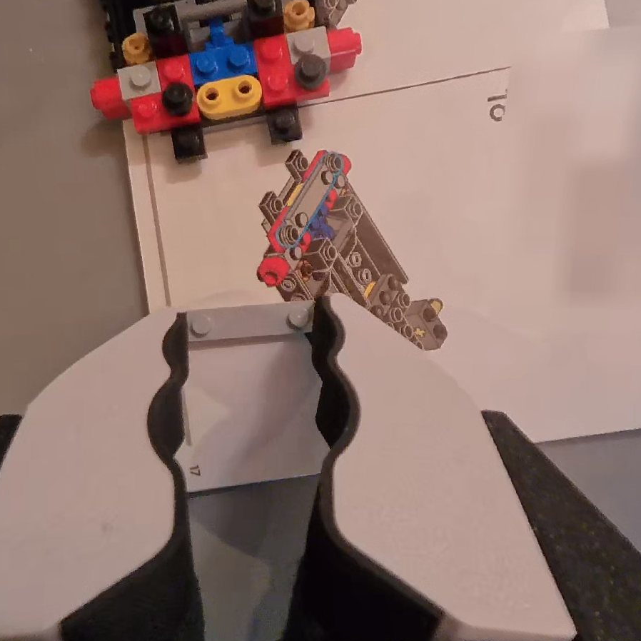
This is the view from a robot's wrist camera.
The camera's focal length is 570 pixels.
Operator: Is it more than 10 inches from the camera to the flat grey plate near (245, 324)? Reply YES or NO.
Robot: NO
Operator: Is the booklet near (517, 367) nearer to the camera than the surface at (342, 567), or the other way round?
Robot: the surface at (342, 567)
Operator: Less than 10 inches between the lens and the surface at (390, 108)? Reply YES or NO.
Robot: YES
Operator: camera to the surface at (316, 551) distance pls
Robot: 2.9 inches
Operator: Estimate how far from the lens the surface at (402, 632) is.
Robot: 2.6 inches
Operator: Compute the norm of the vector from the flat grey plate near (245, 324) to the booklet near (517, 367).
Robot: 2.7 inches
